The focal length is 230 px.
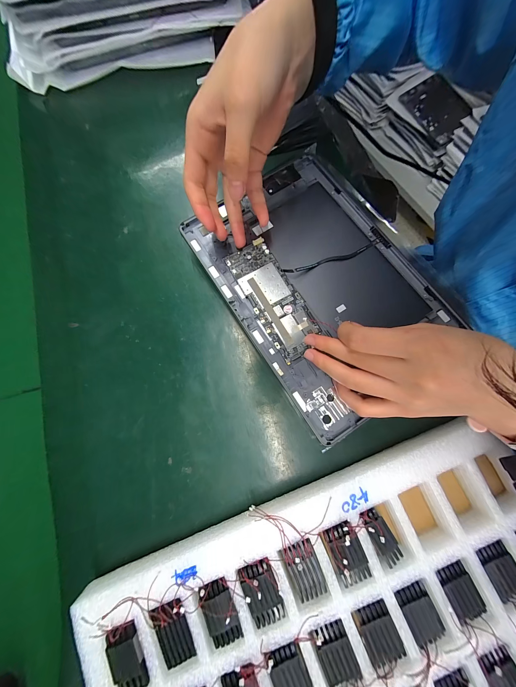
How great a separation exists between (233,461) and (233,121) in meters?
0.260

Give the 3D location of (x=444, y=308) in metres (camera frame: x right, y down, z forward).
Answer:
(0.173, -0.032, 0.210)

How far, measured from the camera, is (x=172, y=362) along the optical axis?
0.761 feet

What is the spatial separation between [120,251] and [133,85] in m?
0.264

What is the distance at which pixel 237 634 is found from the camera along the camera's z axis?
0.560 feet

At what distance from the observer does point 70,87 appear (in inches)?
12.05

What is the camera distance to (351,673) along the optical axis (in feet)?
0.533

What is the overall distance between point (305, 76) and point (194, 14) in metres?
0.283

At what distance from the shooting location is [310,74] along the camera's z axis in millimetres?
175

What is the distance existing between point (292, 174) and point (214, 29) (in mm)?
266

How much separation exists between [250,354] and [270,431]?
0.254 ft

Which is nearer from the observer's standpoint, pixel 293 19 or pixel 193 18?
pixel 293 19

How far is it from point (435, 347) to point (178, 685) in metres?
0.291

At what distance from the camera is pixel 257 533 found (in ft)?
0.575

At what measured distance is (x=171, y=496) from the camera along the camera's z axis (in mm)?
207

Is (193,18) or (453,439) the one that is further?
(193,18)

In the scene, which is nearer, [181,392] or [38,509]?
[181,392]

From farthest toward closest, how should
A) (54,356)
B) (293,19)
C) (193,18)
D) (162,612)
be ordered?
(193,18) → (54,356) → (162,612) → (293,19)

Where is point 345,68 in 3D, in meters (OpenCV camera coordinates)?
(0.075, -0.237, 0.194)

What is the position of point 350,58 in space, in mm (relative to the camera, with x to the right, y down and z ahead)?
(77, -238, 188)

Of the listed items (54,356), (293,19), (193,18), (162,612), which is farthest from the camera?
(193,18)

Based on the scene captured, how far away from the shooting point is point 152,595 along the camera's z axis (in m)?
0.167

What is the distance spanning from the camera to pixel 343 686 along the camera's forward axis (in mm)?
160
